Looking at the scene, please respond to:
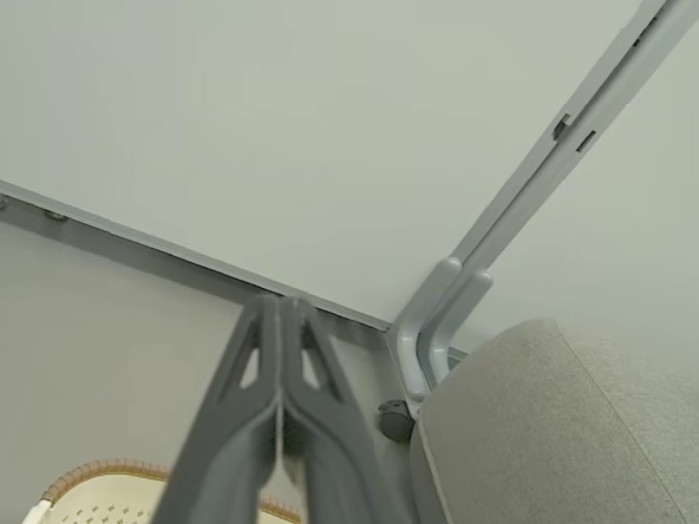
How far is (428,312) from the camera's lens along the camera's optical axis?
3.261 ft

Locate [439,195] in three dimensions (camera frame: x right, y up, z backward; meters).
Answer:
(0.131, 0.100, -0.894)

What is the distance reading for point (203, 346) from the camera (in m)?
0.839

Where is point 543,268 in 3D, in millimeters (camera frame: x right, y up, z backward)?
(314, -11, -1006)

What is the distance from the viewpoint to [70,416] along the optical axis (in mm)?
623

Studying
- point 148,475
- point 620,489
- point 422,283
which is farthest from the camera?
point 422,283

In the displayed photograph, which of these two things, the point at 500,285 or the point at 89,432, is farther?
the point at 500,285

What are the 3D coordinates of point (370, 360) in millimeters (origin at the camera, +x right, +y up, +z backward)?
(35, -172, -1031)

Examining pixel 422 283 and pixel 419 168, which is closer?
pixel 419 168

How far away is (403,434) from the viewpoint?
89.0cm

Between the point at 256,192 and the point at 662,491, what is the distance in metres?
0.588

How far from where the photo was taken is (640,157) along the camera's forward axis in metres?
0.919

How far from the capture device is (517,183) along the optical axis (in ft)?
2.982

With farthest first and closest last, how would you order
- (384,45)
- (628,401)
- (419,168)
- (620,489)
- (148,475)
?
(419,168) → (384,45) → (628,401) → (620,489) → (148,475)

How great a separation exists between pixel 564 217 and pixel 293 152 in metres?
0.440

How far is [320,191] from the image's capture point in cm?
85.3

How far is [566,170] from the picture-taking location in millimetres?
908

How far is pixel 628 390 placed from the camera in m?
0.610

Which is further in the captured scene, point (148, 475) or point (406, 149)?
point (406, 149)

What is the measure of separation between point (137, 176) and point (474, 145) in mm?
477

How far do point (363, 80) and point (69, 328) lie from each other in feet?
1.664

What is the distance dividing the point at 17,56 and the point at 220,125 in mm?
267

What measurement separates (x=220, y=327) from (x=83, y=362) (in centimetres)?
23.9
